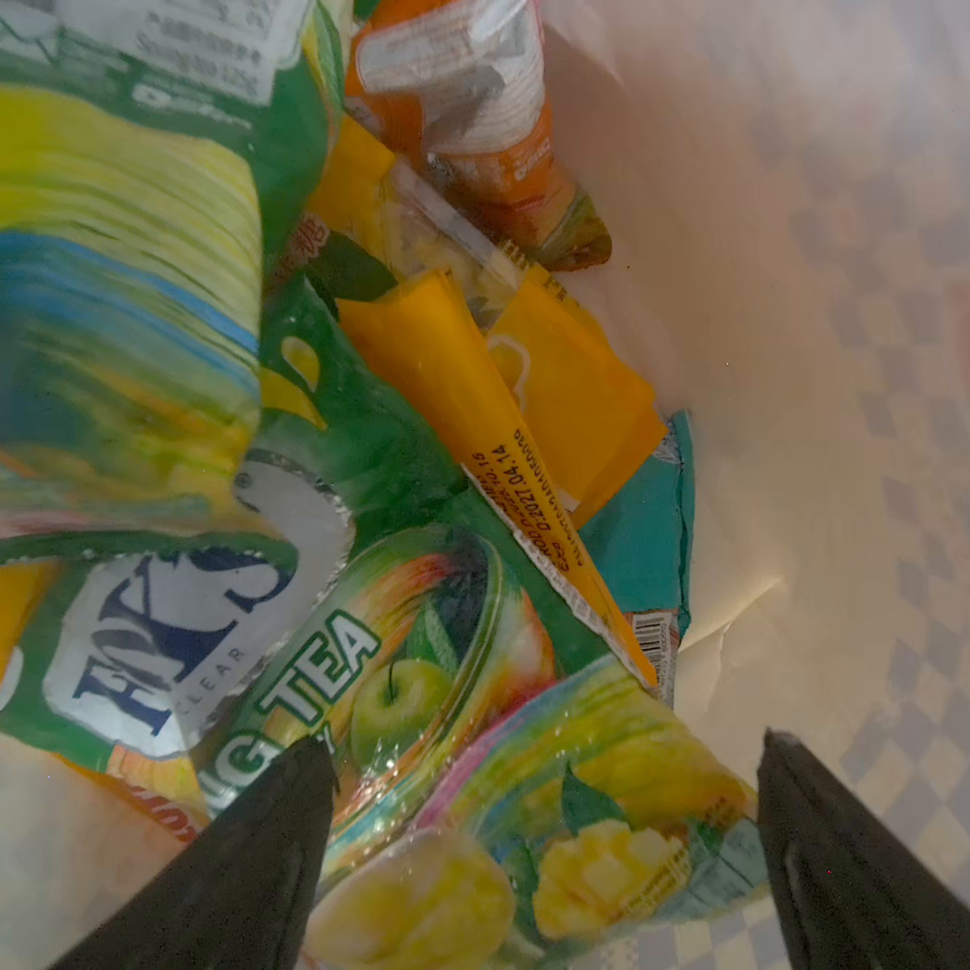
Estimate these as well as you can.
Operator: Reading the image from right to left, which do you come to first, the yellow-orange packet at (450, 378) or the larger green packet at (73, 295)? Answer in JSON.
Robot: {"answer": "the yellow-orange packet"}
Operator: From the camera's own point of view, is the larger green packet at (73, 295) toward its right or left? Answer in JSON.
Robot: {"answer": "left"}
